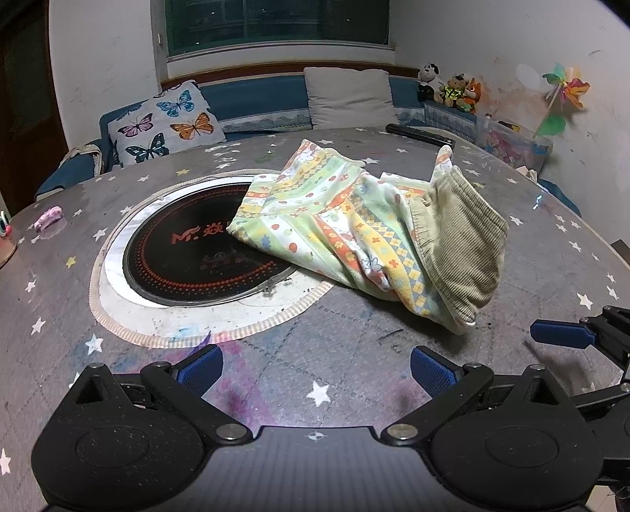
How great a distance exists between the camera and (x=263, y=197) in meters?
0.362

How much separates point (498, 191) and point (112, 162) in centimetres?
178.8

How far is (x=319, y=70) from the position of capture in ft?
4.920

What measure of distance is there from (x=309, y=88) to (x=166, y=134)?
91.1 centimetres

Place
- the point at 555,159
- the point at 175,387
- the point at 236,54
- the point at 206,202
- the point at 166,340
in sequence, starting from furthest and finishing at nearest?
the point at 236,54 → the point at 555,159 → the point at 206,202 → the point at 166,340 → the point at 175,387

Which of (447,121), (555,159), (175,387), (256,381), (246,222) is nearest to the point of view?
(175,387)

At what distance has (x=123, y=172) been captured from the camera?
1.575ft

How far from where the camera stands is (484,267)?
0.510 ft

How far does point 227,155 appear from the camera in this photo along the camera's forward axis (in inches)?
19.20

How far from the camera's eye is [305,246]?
0.832ft

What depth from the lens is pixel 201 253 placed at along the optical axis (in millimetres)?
286

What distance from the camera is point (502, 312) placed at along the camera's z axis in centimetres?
22.2

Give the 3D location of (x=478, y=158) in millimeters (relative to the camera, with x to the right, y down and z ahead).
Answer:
(343, -254, 523)

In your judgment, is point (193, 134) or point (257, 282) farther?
point (193, 134)

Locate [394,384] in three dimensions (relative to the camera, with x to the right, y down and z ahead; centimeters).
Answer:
(5.1, 7.1, 18.1)

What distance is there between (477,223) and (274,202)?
0.732ft

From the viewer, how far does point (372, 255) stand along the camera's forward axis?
0.212 metres

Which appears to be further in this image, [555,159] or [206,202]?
[555,159]

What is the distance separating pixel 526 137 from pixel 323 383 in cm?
158.2

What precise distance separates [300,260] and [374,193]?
86 millimetres

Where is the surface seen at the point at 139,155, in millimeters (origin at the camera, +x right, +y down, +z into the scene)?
(-913, -623, 1207)

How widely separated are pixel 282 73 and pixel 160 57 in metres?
0.922

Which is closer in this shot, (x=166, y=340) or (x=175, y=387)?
(x=175, y=387)
